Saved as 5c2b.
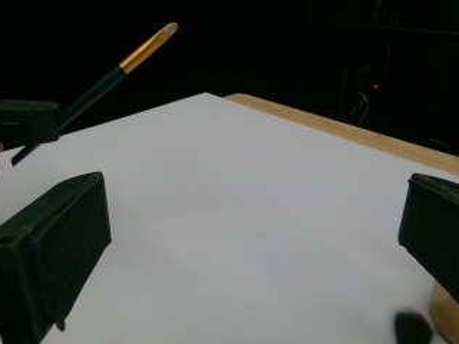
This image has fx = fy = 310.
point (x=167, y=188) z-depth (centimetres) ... 36
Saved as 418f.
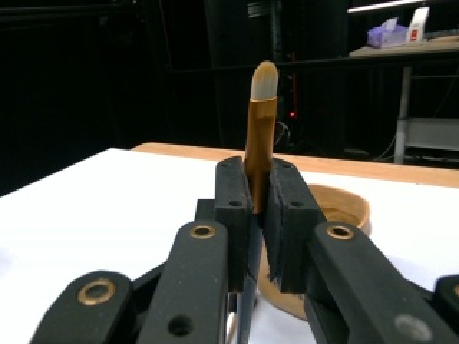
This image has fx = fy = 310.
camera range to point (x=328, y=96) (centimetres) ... 177
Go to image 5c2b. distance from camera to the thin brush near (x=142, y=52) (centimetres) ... 19
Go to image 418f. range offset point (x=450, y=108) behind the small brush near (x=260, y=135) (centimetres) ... 137
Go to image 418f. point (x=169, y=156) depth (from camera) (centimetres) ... 60
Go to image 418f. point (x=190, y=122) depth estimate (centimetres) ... 168
